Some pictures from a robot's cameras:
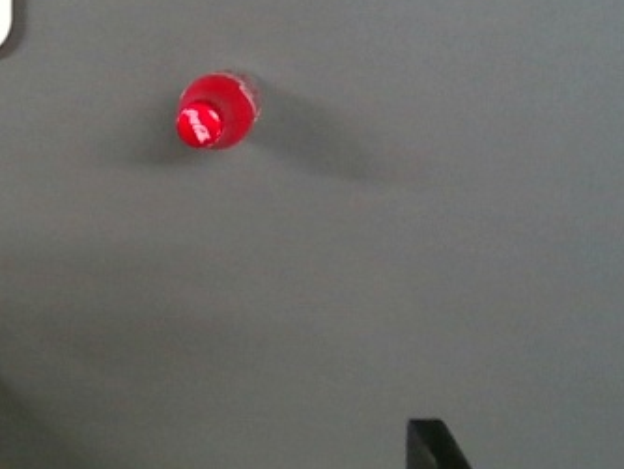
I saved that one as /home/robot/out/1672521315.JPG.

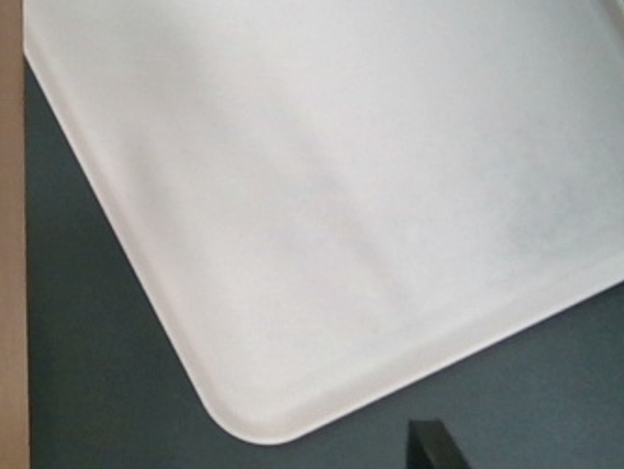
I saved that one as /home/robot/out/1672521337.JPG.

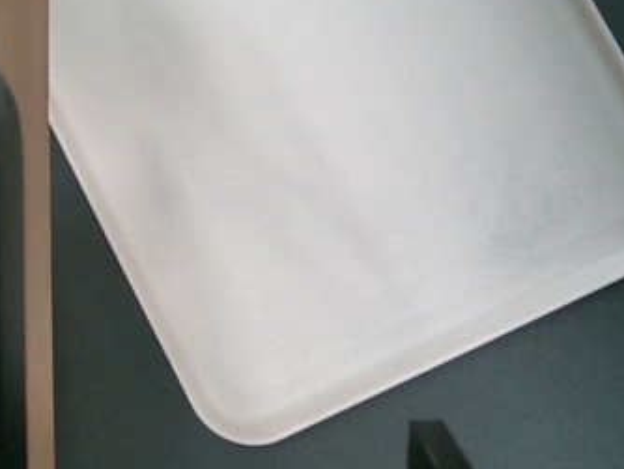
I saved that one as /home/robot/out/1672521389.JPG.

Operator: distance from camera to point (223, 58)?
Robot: approx. 37 centimeters
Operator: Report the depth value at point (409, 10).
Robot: approx. 37 centimeters
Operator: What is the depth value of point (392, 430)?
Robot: approx. 39 centimeters
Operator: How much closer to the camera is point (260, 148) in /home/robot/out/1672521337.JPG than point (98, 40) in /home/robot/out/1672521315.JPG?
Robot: 21 centimeters
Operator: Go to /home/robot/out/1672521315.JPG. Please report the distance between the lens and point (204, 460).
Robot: approx. 69 centimeters
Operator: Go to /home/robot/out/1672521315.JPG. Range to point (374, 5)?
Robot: approx. 58 centimeters
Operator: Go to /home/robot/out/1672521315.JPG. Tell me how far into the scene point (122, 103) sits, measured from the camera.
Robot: approx. 60 centimeters
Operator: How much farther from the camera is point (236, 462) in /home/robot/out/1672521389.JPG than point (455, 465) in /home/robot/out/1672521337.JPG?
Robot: 27 centimeters
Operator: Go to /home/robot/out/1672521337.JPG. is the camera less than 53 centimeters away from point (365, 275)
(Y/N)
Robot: Y
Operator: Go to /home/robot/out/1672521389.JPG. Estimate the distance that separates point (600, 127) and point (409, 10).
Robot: approx. 11 centimeters
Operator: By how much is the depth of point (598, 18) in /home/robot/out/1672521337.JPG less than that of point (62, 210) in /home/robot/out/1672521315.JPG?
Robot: 27 centimeters
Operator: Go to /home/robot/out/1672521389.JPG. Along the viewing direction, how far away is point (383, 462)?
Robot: approx. 39 centimeters
